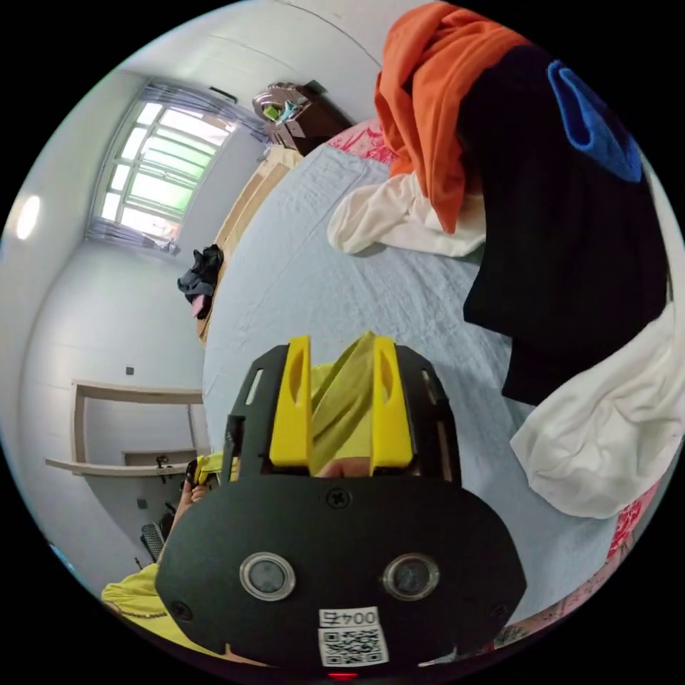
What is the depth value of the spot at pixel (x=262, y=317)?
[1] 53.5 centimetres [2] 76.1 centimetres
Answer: 1
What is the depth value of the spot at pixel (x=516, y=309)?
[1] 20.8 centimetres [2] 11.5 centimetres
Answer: 2
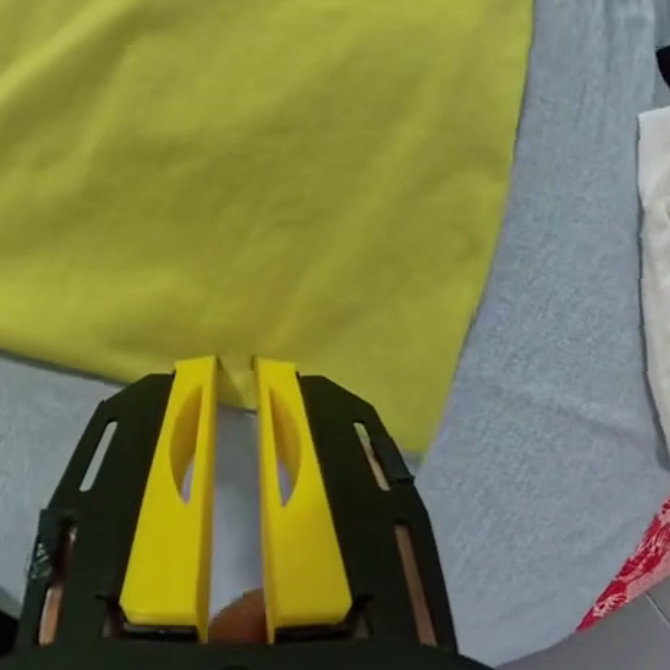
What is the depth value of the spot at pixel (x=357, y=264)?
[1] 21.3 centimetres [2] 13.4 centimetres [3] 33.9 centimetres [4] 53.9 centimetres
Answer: 1
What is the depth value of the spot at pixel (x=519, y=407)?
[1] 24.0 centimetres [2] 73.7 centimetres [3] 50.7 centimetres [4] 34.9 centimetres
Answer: 1
